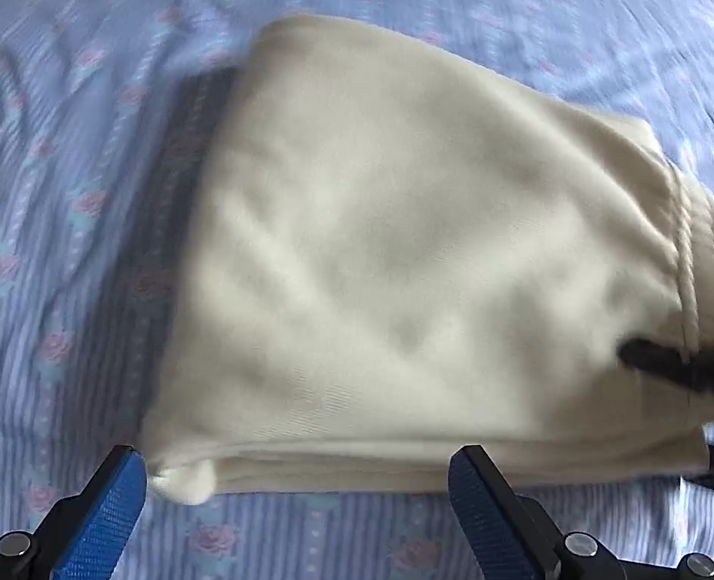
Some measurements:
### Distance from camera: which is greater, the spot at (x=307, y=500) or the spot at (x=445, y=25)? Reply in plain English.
Comparing how far the spot at (x=307, y=500) and the spot at (x=445, y=25) are from the camera, the farther is the spot at (x=445, y=25).

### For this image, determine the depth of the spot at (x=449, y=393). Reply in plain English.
The image puts the spot at (x=449, y=393) at a depth of 0.203 meters.

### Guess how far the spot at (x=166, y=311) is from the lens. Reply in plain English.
The spot at (x=166, y=311) is at a depth of 0.227 meters.

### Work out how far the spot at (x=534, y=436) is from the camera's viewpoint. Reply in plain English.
Judging by eye, the spot at (x=534, y=436) is 0.210 meters from the camera.

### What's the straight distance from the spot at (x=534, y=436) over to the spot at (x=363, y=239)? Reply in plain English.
The estimated distance from the spot at (x=363, y=239) to the spot at (x=534, y=436) is 0.127 meters.

